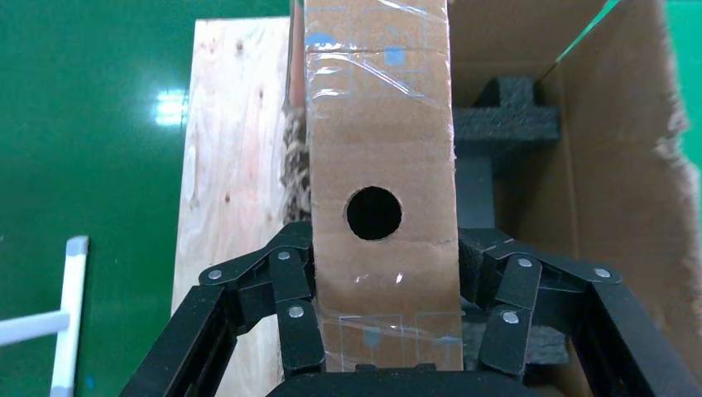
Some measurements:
distance from camera to pixel (553, 112)? Use cm. A rough figure will do. Leave out the unit.

42

Is the camera more than 100 cm away from pixel (499, 169)?

nope

